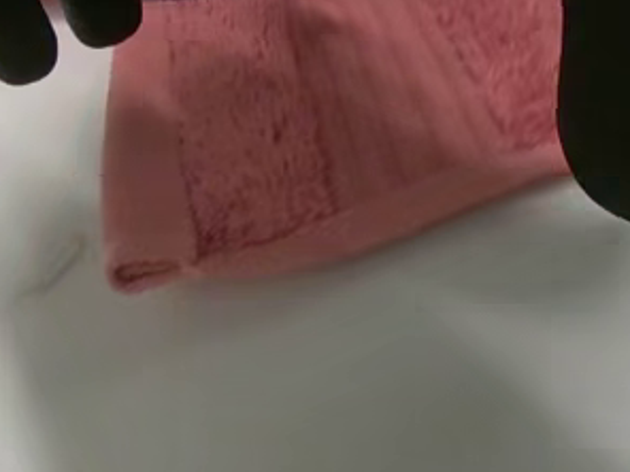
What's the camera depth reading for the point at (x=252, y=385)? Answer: Roughly 136 mm
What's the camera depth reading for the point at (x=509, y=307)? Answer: Roughly 130 mm
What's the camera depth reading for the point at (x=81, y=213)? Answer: Roughly 179 mm
